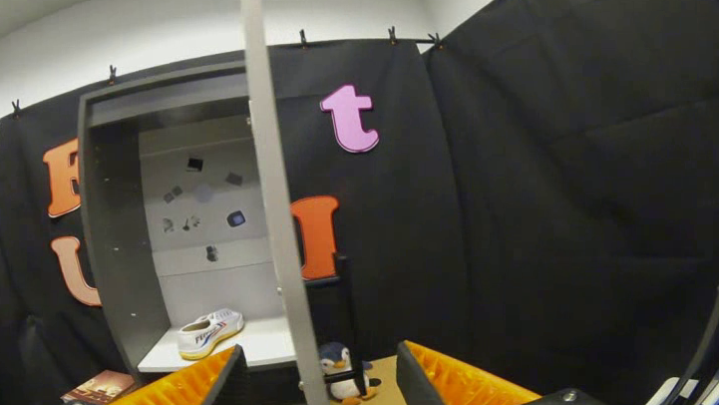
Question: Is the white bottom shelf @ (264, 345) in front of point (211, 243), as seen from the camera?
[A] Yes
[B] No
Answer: [A] Yes

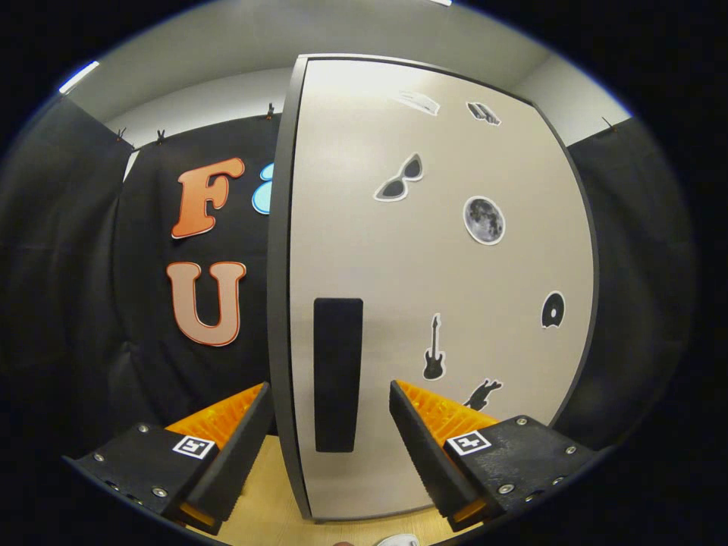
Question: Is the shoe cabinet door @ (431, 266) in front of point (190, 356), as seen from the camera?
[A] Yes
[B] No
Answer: [A] Yes

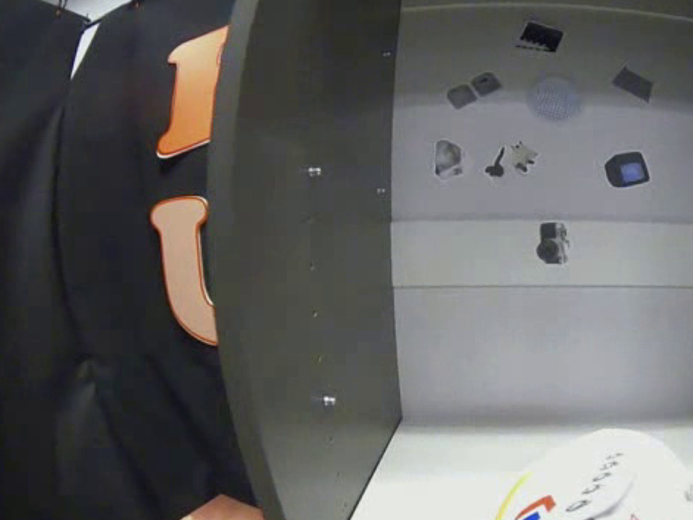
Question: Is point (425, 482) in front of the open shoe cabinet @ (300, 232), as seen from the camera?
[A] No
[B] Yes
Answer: [A] No

